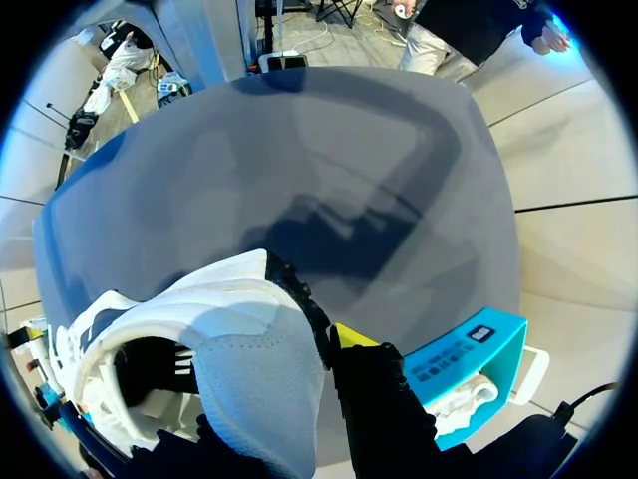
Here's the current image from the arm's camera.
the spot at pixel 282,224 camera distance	330mm
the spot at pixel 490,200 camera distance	405mm
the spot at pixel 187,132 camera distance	303mm
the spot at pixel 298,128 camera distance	334mm
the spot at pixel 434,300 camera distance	371mm
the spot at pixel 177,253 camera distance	303mm
